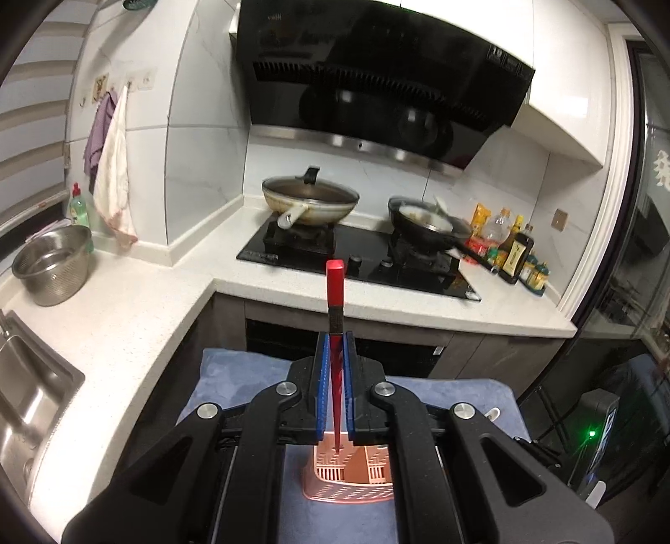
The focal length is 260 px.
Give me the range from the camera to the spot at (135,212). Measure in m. 0.505
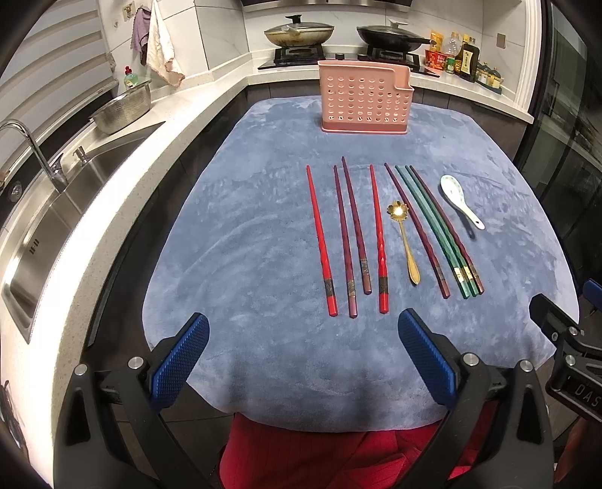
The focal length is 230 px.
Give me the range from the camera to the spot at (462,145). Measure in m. 0.396
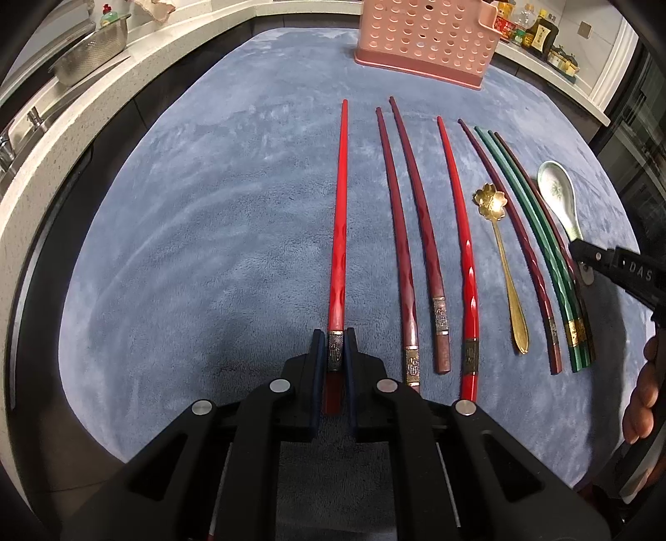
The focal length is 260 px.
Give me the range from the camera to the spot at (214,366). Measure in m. 0.112
